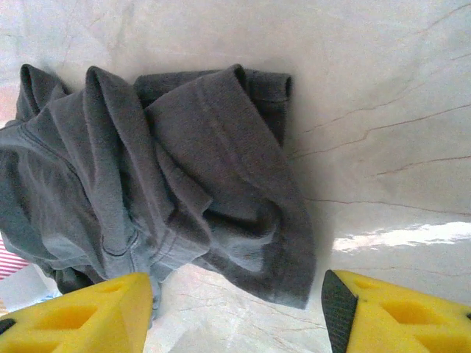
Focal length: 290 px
The stitched hem @ (287,272) lies roughly 6 cm from the fingertips.
To be level with the black shirt @ (183,183), the gripper must still advance 5 cm.
For the jaws to point directly at the black shirt @ (183,183), the camera frame direction is up.
For alignment with the black shirt @ (183,183), the direction of travel is left.
